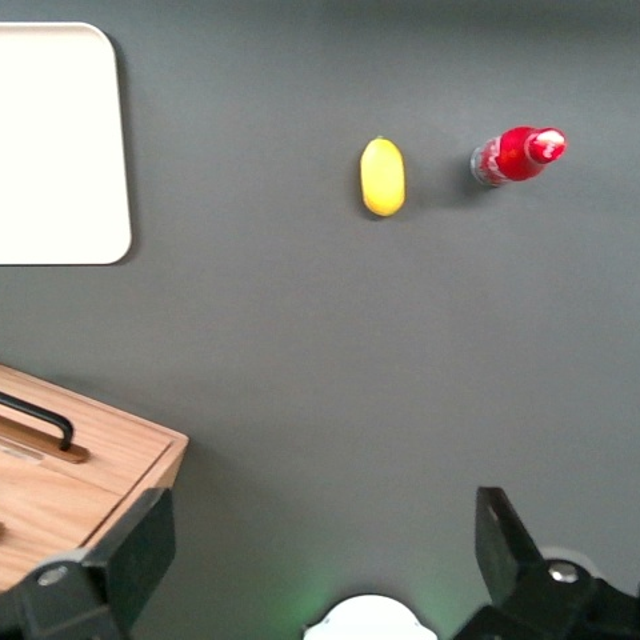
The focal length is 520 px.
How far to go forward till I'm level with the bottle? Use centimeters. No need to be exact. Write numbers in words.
thirty-two centimetres
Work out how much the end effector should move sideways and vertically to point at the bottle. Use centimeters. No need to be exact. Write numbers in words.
sixteen centimetres right; sixteen centimetres up
